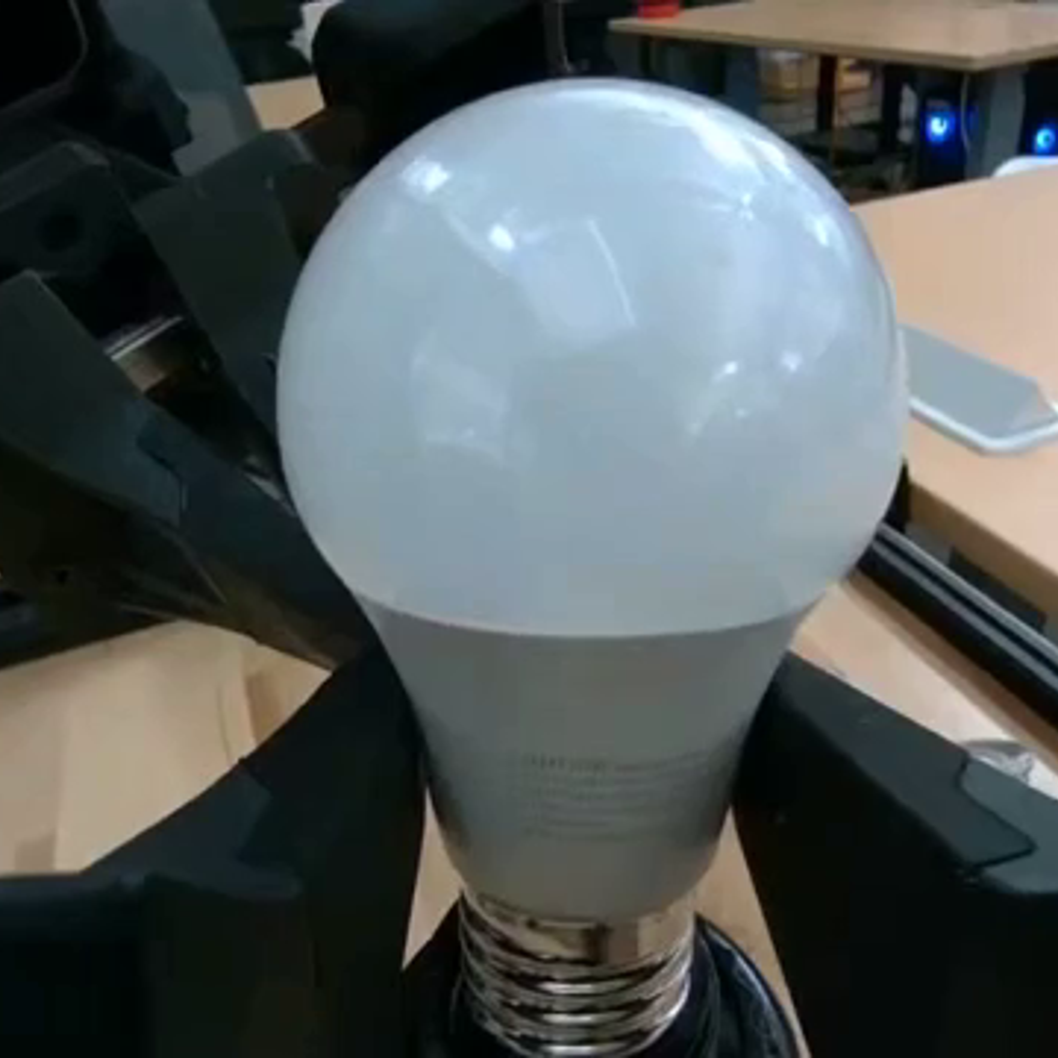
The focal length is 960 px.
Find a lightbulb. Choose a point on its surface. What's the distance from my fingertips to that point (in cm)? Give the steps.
Where the fingertips would meet: at (609, 686), depth ≈ 10.9 cm
Lightbulb: at (595, 365), depth ≈ 6.9 cm
Forward = object depth − fingertip depth = 6.9 − 10.9 = -4.0 cm
Right of the fingertips ≈ -0.5 cm
Down from the fingertips ≈ -3.0 cm
Straight-line distance = √(forward² + right² + down²) = √((-4.0)² + (-0.5)² + (-3.0)²) = 5.0 cm
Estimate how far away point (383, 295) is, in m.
0.074
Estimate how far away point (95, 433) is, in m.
0.129
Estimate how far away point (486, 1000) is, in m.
0.102
